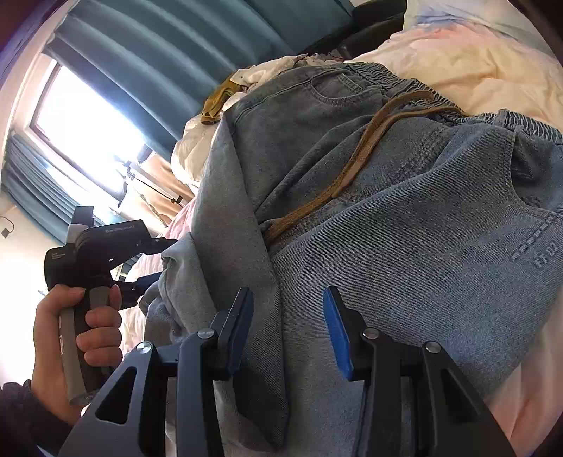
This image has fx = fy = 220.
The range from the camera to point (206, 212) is 21 cm.
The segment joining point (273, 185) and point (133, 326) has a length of 46 cm.
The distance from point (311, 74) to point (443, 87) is 20 cm.
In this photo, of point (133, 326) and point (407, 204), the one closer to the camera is point (407, 204).
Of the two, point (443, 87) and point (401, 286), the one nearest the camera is point (401, 286).
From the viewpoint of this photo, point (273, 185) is 24 cm away.
